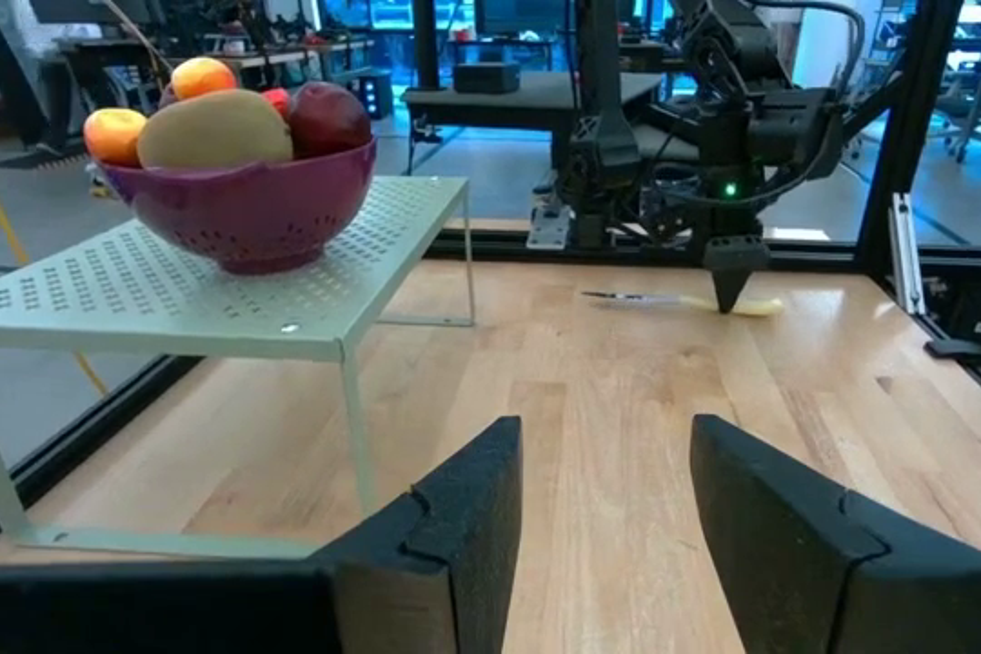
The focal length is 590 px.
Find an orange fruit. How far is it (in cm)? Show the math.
Position in the image: (115, 126)
Opposite edges: (108, 162), (117, 108)
Apparent size = √((117 - 108)² + (162 - 108)²) = 55 px
Real size ≈ 2.8 cm
Depth = focal length × real size / apparent size = 590 × 2.8 / 55 = 30.0 cm
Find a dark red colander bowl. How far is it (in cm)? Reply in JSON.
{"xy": [257, 217], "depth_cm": 30.1}
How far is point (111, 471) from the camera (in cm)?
42.0
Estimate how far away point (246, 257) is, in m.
0.324
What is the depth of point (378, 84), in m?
4.563
